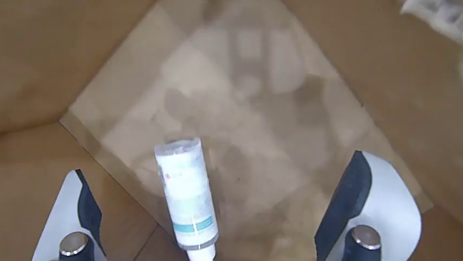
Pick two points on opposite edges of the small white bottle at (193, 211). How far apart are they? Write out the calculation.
True size ~ 3.7 cm
Edges: (170, 217), (213, 207)
Size in pixels = sqrt((213 - 170)**2 + (217 - 207)**2) = 44 px
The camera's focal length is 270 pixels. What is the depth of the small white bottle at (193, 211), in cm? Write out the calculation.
Depth = focal length * true size / size in pixels = 270 * 3.7 / 44 = 22.7 cm
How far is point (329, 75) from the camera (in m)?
0.22
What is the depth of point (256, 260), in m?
0.27
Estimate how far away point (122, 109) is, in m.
0.24
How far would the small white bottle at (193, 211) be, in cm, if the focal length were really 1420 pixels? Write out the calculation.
Depth = focal length * true size / size in pixels = 1420 * 3.7 / 44 = 119.4 cm
